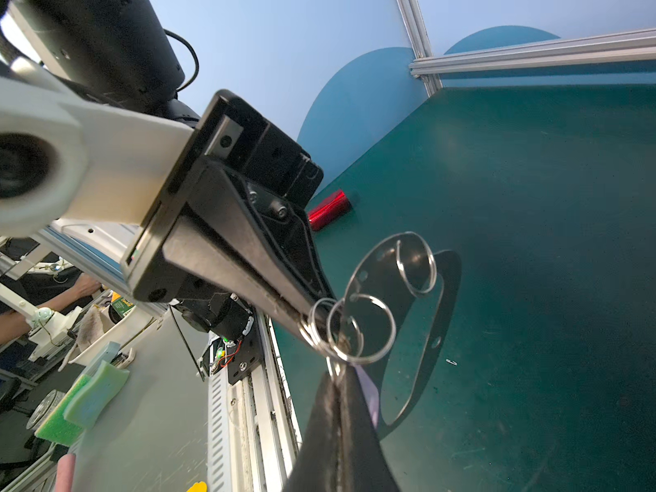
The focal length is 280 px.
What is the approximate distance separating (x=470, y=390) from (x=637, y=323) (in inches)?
6.35

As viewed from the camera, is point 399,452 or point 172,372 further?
point 172,372

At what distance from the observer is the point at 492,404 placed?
283 mm

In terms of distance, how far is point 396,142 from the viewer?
2.379 ft

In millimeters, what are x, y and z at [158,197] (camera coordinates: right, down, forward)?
(-84, -23, 137)

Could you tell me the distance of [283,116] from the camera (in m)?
0.710

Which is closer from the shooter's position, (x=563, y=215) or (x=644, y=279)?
(x=644, y=279)

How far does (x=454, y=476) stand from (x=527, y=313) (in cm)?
17.3

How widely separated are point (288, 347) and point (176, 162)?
0.398 meters

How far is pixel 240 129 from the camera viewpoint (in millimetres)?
135

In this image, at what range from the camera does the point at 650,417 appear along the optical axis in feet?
0.732

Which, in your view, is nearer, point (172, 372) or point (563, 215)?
point (563, 215)

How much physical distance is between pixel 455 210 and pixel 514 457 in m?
0.318

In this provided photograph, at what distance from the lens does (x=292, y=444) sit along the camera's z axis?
14.98 inches

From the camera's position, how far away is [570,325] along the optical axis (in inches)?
11.20

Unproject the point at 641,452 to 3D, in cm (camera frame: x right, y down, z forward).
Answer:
(23.7, 14.6, 21.6)

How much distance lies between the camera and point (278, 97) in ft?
2.256
